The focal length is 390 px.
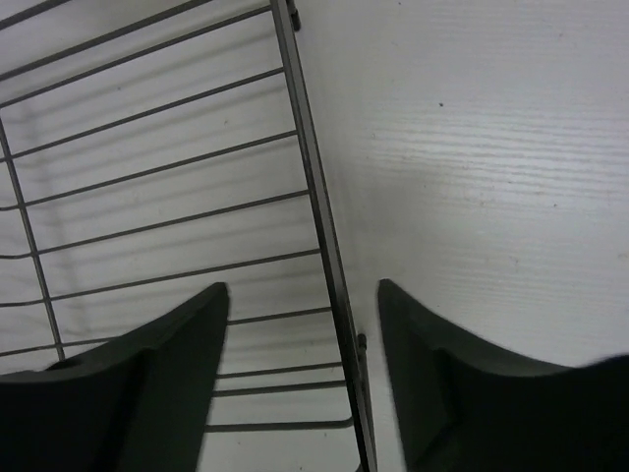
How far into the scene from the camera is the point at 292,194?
0.714ft

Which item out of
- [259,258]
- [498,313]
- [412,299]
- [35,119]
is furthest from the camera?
[35,119]

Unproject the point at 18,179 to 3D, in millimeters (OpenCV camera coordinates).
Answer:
(-207, -41, 266)

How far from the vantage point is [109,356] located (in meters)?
0.079

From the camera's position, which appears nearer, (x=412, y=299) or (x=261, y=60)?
(x=412, y=299)

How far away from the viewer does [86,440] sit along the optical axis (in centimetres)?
6.1

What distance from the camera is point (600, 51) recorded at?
17.6 cm

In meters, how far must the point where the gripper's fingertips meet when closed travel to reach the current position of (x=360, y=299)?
0.077

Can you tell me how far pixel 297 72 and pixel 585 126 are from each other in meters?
0.143

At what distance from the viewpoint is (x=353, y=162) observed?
0.687 feet

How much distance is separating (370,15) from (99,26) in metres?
0.166

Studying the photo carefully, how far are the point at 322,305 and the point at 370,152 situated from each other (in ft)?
0.293

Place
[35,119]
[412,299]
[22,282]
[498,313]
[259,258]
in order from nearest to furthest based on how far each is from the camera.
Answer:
1. [412,299]
2. [498,313]
3. [259,258]
4. [35,119]
5. [22,282]

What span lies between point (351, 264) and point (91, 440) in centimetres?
16.6

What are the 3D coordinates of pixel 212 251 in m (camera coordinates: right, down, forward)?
(-0.063, 0.008, 0.237)

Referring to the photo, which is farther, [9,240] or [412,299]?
[9,240]

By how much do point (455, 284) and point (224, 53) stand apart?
180 millimetres

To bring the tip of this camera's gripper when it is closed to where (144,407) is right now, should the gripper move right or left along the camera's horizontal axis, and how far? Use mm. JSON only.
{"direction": "left", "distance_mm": 30}

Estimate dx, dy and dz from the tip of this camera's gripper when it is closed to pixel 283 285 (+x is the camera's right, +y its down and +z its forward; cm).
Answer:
(-1.4, 0.8, 7.9)

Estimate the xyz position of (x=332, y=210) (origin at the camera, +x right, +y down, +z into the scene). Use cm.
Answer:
(0.9, -1.5, 21.5)

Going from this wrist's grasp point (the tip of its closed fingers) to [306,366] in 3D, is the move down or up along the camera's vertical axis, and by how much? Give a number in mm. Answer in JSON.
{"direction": "down", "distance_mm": 57}

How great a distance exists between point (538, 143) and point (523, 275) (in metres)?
0.066

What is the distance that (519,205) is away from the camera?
0.631 feet

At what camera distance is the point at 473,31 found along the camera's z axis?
187 mm

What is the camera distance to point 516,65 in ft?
0.606

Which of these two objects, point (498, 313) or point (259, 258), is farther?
point (259, 258)

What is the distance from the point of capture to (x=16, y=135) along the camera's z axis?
0.860 ft
